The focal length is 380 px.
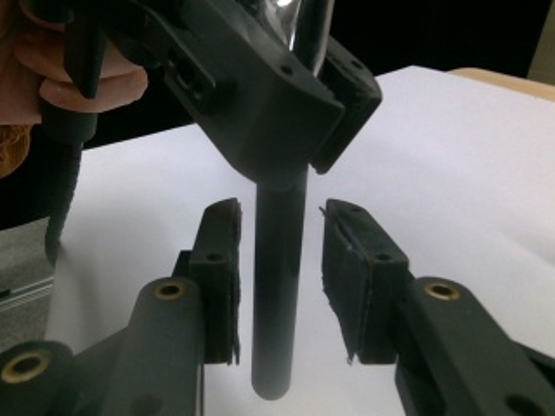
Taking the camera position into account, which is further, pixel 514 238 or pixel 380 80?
pixel 380 80

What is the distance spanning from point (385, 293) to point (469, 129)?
362 millimetres

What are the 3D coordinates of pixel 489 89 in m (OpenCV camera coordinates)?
(0.250, -0.141, 0.463)

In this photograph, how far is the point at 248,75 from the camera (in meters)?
0.069

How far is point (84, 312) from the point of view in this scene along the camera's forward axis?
0.235 meters

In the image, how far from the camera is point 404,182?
319mm

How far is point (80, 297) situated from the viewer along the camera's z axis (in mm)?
247

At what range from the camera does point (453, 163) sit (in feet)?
1.095

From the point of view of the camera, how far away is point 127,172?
396 millimetres

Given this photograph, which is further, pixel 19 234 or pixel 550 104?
pixel 19 234

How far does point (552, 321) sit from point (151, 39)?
0.225 metres

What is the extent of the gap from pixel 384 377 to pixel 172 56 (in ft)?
0.559

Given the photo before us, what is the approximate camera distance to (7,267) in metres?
1.248

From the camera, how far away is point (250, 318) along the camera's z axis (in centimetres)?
22.0

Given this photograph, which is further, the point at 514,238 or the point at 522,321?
the point at 514,238

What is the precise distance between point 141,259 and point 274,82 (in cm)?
23.8

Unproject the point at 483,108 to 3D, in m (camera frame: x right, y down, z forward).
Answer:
(0.220, -0.107, 0.420)

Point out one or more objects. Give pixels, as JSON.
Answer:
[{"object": "black handle", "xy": [276, 286]}]
